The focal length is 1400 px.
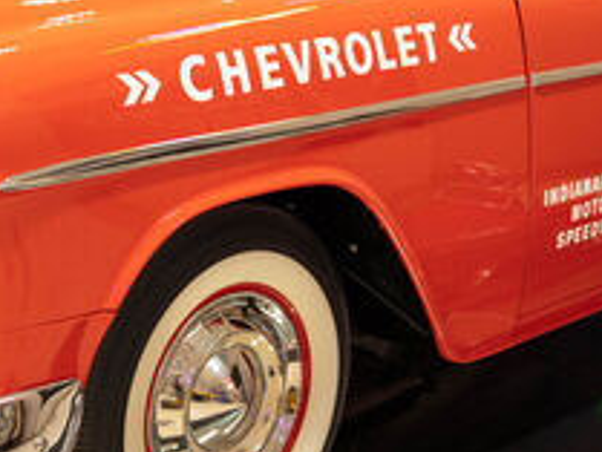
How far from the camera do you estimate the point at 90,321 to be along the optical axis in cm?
218

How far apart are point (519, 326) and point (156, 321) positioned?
37.8 inches

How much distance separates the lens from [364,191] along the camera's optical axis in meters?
2.53

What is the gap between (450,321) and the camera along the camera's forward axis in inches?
110

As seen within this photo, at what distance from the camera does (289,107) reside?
238 centimetres

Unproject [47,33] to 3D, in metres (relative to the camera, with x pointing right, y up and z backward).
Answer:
(-0.40, 0.31, -2.20)

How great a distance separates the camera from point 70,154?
6.87 ft

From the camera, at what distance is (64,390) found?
2.15 m

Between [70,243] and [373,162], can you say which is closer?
[70,243]

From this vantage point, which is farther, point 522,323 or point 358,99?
point 522,323

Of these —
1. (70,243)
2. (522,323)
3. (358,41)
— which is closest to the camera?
(70,243)

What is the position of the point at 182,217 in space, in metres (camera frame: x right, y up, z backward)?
(-0.19, 0.01, -2.25)

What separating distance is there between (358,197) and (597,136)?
707 mm

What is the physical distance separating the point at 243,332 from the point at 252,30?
1.79 ft

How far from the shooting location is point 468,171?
2.71 meters

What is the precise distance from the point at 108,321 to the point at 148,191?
0.21 m

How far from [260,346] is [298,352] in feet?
0.31

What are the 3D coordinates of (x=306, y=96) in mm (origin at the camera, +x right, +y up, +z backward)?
(9, 223, -2409)

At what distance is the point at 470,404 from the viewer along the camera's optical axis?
3374 mm

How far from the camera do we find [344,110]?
2.47 metres

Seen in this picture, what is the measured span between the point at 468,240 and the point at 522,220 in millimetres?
162

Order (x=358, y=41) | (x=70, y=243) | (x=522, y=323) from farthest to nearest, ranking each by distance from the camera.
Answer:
(x=522, y=323)
(x=358, y=41)
(x=70, y=243)

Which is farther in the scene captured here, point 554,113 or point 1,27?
point 554,113
